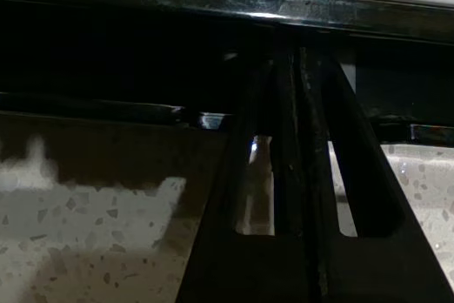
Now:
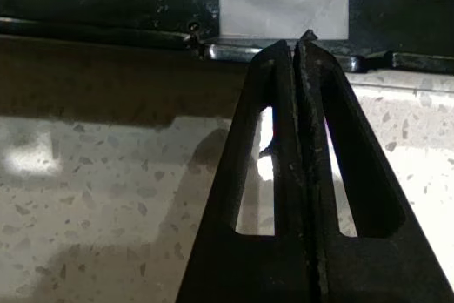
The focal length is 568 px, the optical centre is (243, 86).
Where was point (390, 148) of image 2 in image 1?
out of view
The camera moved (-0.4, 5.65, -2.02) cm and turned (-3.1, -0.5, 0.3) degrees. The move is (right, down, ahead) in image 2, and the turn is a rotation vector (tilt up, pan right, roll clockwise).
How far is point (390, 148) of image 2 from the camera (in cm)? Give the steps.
Match in image 1: out of view, so can't triangulate
Depth ≈ 18.3 cm
